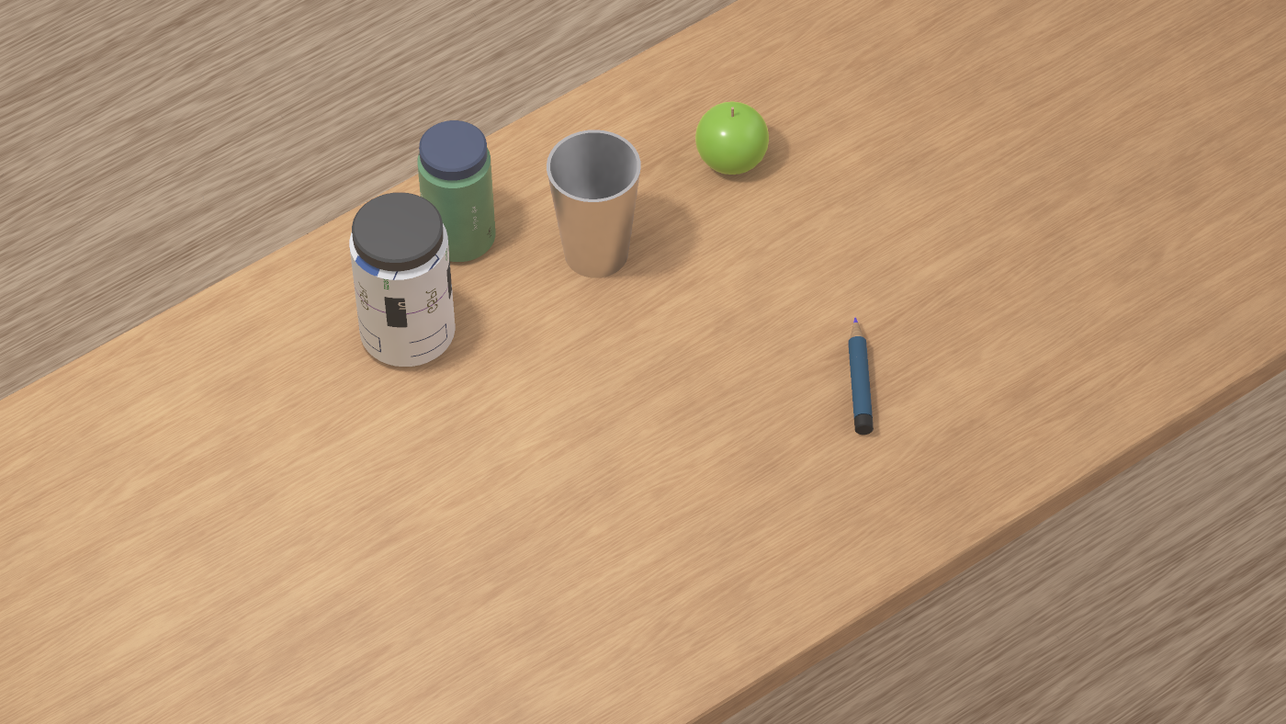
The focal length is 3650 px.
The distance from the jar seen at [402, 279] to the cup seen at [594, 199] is 0.18 m.
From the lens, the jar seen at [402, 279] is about 2.93 m away.
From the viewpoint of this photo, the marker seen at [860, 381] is 2.99 m away.
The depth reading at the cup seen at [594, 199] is 2.98 m.
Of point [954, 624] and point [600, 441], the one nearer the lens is point [600, 441].
